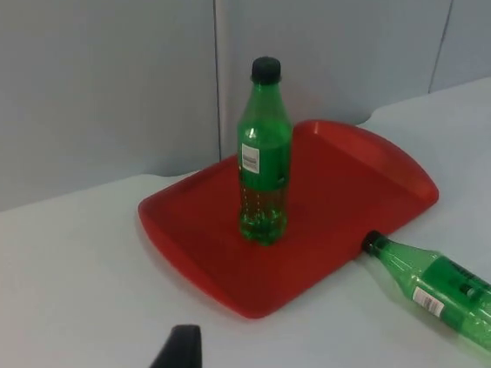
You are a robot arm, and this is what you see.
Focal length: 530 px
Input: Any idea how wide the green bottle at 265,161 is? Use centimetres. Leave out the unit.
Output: 5.9
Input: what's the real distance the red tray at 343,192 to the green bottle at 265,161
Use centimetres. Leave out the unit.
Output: 21.5
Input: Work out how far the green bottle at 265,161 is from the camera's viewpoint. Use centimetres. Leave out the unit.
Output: 58.8
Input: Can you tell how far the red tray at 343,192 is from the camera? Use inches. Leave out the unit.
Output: 29.9
